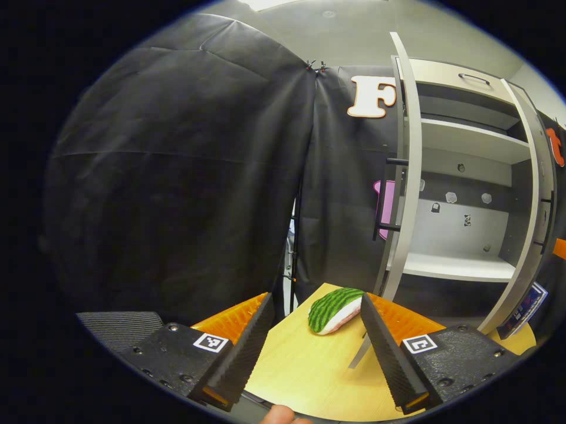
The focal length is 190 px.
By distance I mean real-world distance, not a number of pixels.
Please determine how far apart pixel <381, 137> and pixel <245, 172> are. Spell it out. fifty-six centimetres
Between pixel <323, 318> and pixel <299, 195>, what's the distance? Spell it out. fifty-six centimetres
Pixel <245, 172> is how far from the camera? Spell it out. fifty-five centimetres
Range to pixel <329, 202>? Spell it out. eighty-one centimetres
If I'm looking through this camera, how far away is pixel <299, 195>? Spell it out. eighty-one centimetres
